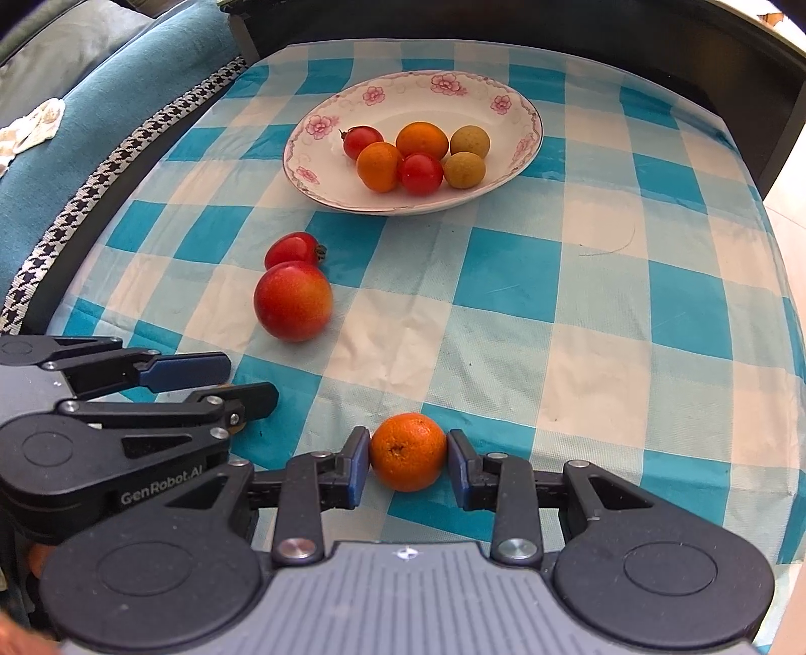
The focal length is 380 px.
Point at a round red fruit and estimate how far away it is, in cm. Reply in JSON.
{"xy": [421, 174], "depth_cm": 20.8}
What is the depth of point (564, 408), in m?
0.165
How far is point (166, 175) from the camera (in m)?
0.295
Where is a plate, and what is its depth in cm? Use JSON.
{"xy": [446, 99], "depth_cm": 26.1}
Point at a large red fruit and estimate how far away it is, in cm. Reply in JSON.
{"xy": [292, 294], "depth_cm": 17.7}
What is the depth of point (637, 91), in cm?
23.9
